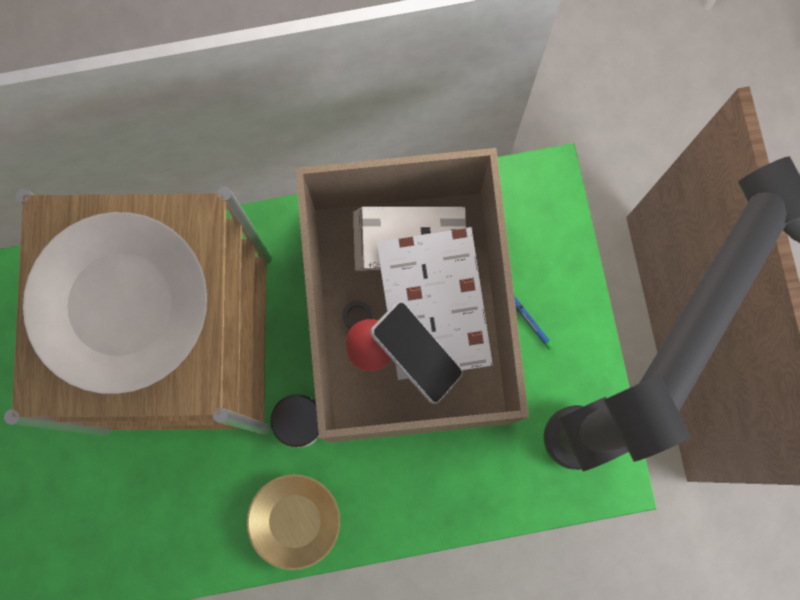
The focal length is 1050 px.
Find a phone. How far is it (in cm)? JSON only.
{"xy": [416, 352], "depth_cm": 153.8}
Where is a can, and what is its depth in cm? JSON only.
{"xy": [295, 421], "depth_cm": 167.9}
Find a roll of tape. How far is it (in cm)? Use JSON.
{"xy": [352, 306], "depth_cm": 172.3}
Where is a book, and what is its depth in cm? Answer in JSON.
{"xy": [440, 291], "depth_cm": 157.6}
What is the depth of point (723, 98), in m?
2.599
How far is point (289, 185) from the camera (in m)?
2.484
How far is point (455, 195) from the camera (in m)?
1.768
